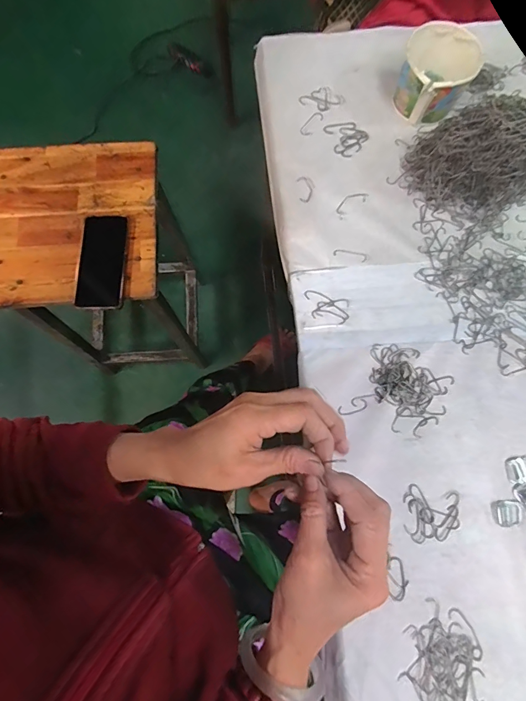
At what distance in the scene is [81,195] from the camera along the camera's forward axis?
689 mm

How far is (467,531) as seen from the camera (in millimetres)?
420

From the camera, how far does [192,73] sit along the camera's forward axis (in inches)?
60.75

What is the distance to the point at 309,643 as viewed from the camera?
25.7 centimetres

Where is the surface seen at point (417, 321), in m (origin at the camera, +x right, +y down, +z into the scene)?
(0.187, -0.035, 0.475)

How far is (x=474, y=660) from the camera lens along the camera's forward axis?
15.51 inches

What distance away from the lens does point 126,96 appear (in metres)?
1.582

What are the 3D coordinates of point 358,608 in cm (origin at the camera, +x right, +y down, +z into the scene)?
(6.1, 16.4, 24.9)

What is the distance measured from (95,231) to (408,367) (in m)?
0.567

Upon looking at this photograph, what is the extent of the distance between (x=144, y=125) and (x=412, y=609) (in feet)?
5.724

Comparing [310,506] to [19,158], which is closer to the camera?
[310,506]

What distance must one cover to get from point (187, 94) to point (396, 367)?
1.534 metres

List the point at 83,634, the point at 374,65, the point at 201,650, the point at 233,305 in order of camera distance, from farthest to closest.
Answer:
the point at 233,305
the point at 374,65
the point at 201,650
the point at 83,634

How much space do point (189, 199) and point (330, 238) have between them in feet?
3.627

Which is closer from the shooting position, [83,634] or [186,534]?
[83,634]

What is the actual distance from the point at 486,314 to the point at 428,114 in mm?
281

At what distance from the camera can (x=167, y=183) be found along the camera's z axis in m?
1.494

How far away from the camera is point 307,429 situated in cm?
26.4

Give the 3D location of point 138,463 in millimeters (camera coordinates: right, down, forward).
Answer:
(-91, 83, 287)

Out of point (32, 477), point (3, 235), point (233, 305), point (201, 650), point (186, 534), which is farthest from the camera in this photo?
point (233, 305)

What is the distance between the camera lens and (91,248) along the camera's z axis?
27.76 inches

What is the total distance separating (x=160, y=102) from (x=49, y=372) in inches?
45.09

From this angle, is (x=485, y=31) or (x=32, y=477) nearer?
(x=32, y=477)
